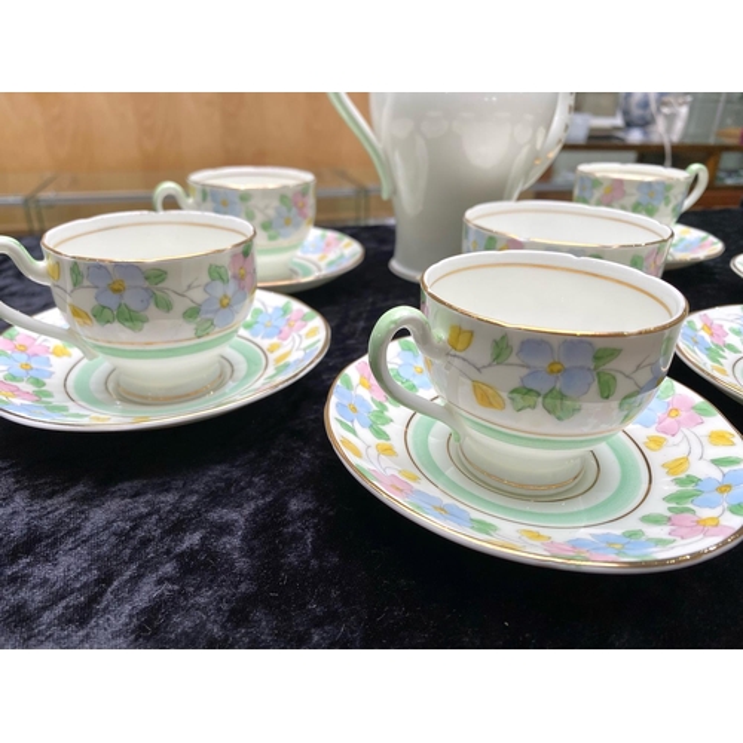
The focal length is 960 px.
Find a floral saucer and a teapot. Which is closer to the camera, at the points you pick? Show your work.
Floral saucer: at (318, 262), depth ≈ 53.4 cm
Teapot: at (453, 158), depth ≈ 47.3 cm
Depths: 47.3 < 53.4
Answer: teapot
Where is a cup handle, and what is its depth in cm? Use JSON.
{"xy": [425, 346], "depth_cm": 30.9}
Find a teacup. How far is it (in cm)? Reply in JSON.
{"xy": [535, 358], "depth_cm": 28.9}
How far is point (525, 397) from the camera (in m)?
0.29
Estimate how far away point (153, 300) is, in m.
0.34
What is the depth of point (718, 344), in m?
0.40
